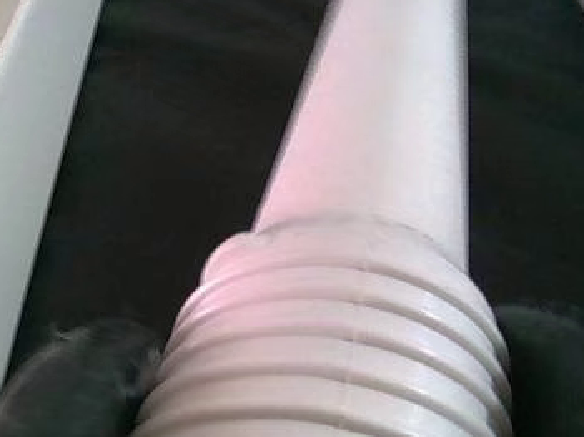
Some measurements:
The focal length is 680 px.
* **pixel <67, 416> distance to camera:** 67 mm.
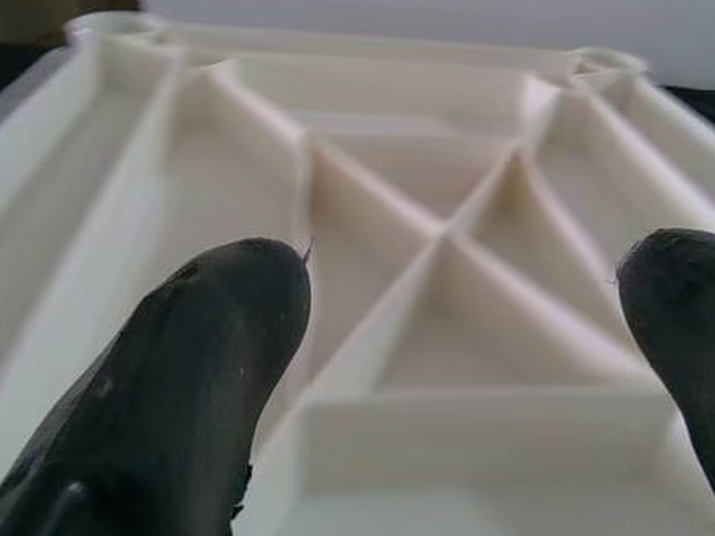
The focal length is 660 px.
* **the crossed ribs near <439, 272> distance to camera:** 245 mm.
